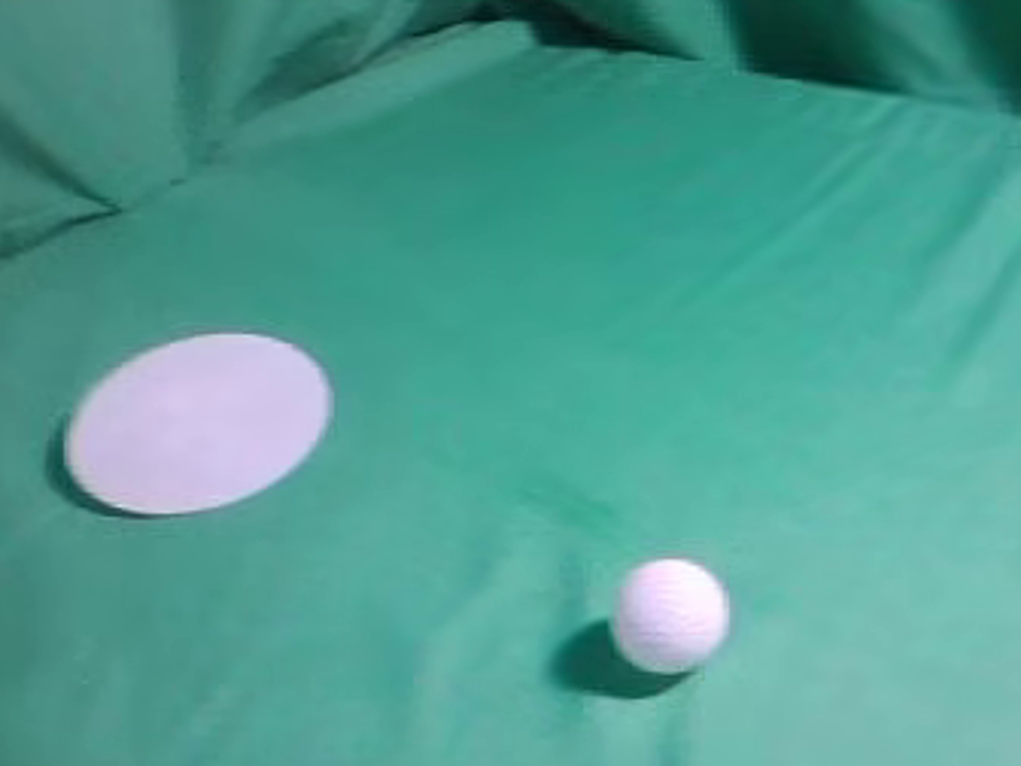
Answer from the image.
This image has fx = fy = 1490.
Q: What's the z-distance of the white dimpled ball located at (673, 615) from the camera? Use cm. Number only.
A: 50
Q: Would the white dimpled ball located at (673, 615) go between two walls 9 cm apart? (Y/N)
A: Y
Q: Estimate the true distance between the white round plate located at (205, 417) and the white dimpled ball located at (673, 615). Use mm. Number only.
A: 295
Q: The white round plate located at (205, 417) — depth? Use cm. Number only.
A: 69
